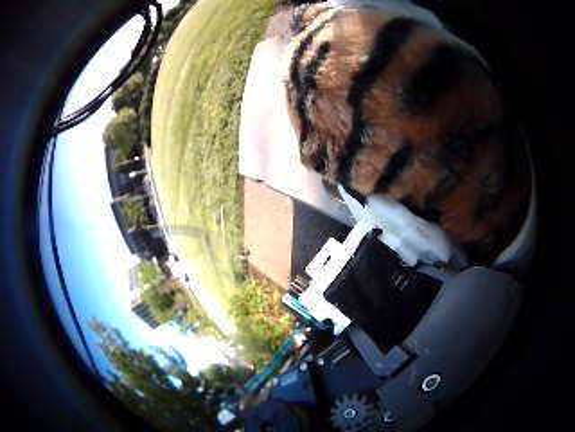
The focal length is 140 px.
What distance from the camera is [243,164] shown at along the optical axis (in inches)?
21.88

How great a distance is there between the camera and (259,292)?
6.117ft

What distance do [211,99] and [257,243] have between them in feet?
6.611

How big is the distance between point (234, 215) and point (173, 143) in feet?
9.211

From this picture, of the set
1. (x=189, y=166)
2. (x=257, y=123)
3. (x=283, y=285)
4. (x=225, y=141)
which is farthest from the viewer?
(x=189, y=166)

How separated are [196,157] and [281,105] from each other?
228.2cm

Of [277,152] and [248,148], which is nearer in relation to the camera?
[277,152]

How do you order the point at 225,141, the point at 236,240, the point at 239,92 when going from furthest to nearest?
the point at 236,240, the point at 225,141, the point at 239,92

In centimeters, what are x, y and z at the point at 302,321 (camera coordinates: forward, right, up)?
(39.5, 5.8, -38.0)

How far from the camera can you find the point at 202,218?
2.657 meters

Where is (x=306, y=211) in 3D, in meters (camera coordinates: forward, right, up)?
(1.109, 0.164, 0.008)

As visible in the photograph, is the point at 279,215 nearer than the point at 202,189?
Yes

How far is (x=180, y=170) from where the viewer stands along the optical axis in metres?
2.663

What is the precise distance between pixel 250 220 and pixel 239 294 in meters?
1.196

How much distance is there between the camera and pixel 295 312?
15.56 inches

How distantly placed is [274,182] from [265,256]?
1.405m

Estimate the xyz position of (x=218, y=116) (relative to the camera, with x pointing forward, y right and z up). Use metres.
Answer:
(1.312, -0.814, 1.155)

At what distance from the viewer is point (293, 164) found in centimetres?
42.2

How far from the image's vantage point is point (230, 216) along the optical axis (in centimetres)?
182.2

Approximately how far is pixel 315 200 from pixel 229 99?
1.534m

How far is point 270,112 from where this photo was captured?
390mm

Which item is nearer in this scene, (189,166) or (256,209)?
(256,209)

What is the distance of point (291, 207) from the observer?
3.894 feet
